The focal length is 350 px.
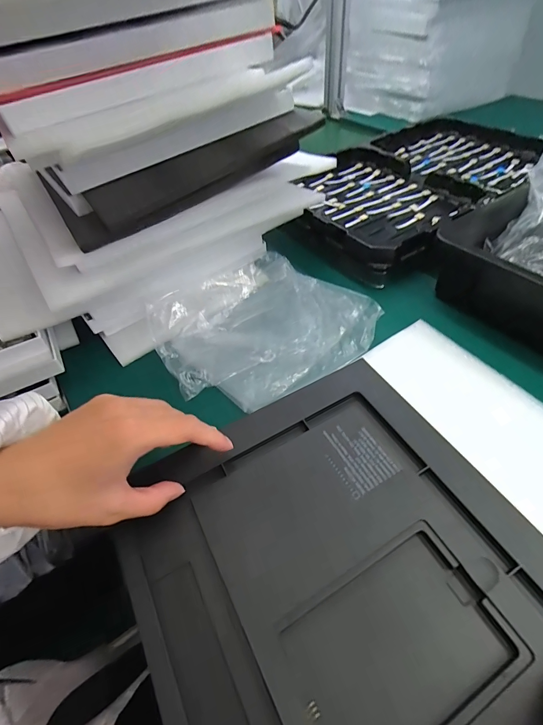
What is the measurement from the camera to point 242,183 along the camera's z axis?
357 millimetres

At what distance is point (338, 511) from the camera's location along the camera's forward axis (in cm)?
24.3

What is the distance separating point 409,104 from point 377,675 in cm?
105.5

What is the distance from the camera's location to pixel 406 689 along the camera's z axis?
19.0 centimetres

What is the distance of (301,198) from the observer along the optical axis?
16.52 inches

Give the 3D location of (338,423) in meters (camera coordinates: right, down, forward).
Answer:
(0.055, 0.051, 0.288)

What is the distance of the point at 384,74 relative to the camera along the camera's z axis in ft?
2.784

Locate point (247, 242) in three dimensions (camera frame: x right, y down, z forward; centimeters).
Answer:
(-3.0, -15.6, 45.1)

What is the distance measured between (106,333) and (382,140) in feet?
2.009

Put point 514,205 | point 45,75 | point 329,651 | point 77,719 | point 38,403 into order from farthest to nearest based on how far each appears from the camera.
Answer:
1. point 514,205
2. point 77,719
3. point 45,75
4. point 38,403
5. point 329,651

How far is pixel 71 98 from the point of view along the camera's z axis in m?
0.266

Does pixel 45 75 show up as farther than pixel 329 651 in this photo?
Yes

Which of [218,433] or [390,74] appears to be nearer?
[218,433]

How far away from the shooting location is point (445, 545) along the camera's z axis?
227 mm

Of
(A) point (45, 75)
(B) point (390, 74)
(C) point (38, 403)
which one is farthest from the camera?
(B) point (390, 74)

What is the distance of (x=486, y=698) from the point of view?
18.3 centimetres

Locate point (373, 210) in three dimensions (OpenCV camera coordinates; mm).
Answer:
(154, -230, 527)

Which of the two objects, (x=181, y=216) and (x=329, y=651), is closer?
(x=329, y=651)

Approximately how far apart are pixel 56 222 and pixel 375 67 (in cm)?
89.6

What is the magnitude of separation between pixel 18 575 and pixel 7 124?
2.139 ft

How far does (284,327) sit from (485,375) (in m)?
0.212

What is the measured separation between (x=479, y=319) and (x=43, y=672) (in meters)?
0.619

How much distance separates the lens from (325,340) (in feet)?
1.288
